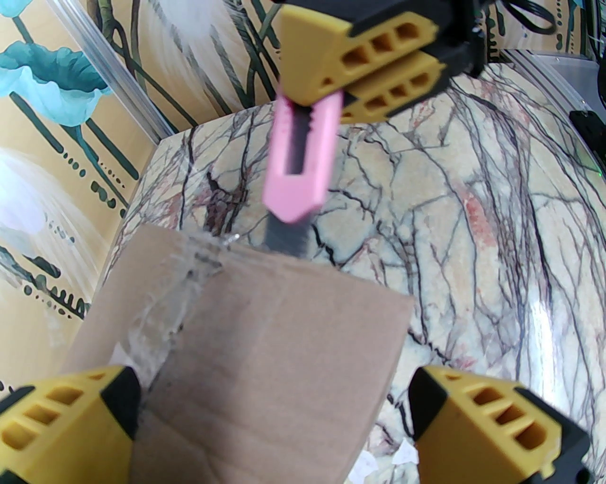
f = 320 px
For the fingertips to meet the pink utility knife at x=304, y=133, what sideways, vertical and forward/back shift is required in cm?
Answer:
Right: 1.9 cm, up: 6.3 cm, forward: 6.2 cm
how far sideways is the cardboard box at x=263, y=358 from the tool tip
I need it in cm.
Answer:
Right: 0.2 cm
